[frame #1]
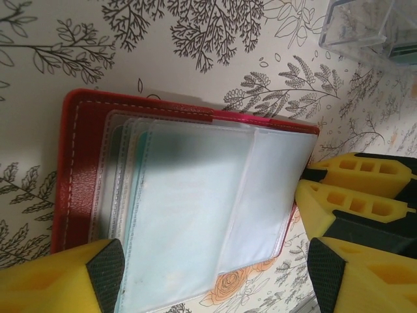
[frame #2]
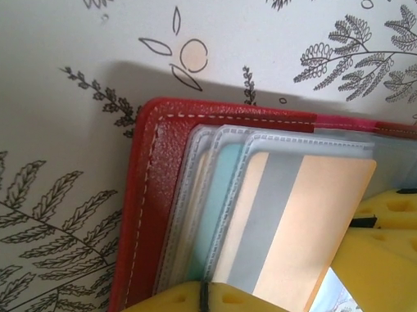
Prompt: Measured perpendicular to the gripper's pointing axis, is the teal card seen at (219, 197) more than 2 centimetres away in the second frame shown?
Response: Yes.

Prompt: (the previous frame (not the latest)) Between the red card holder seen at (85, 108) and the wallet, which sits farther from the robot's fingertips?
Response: The red card holder.

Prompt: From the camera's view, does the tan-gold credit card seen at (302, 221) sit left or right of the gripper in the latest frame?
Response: Right.

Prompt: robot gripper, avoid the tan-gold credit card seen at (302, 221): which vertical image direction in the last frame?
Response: Down.

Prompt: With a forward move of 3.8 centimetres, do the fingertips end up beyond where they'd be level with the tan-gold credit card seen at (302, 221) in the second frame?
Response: Yes.

